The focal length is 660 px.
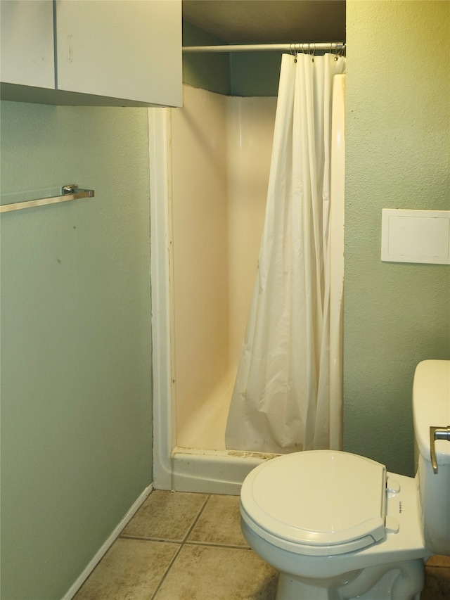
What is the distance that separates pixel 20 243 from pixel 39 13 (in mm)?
562

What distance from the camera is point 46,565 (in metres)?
1.72

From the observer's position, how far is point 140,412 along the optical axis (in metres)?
2.34

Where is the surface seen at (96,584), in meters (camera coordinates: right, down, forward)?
(-0.37, 0.82, 1.92)

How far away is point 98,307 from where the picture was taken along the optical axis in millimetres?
1961

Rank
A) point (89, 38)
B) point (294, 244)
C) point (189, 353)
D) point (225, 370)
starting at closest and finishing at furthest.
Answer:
point (89, 38) → point (294, 244) → point (189, 353) → point (225, 370)

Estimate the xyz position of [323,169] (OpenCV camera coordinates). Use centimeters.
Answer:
(34, -45, 227)

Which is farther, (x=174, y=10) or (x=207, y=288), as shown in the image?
(x=207, y=288)

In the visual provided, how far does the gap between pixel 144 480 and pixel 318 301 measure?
90cm

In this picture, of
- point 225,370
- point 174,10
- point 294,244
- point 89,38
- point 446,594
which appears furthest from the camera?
point 225,370

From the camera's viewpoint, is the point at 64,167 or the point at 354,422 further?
the point at 354,422

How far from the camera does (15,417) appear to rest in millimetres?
1558

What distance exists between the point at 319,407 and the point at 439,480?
86cm

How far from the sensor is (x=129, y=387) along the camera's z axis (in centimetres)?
223

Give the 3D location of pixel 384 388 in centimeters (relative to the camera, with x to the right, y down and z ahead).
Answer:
(48, 27, 200)

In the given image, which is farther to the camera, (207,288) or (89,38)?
(207,288)

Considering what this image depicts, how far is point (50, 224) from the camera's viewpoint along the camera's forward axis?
5.50 feet

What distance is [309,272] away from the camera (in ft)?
7.41

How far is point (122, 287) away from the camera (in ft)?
7.01

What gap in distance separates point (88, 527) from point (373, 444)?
890 mm

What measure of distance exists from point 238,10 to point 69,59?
4.20 ft

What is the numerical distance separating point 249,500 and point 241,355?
34.8 inches

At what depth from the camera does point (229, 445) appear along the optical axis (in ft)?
8.20
